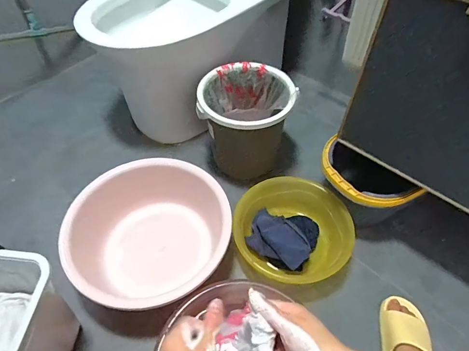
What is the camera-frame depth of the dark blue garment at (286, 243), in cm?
88.6
